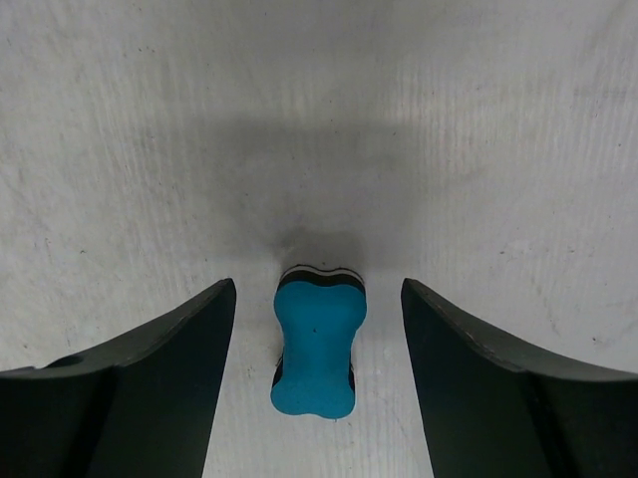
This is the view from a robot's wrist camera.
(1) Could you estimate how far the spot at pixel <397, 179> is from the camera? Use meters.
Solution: 0.162 m
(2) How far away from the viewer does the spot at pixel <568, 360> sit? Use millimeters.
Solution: 74 mm
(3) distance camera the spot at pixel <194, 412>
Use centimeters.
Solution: 10.4 cm
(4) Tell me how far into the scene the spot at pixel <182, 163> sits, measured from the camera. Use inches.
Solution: 6.6 in
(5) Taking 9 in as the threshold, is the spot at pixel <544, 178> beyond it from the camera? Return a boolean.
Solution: False
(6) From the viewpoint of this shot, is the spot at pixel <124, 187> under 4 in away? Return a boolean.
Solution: False
